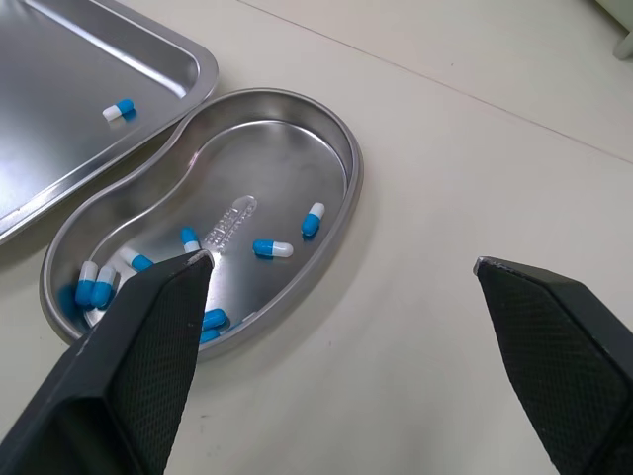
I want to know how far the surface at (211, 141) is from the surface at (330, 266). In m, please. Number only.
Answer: 0.112
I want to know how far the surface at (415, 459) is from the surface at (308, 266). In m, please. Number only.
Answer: 0.087
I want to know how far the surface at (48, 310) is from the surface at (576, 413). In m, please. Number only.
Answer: 0.182
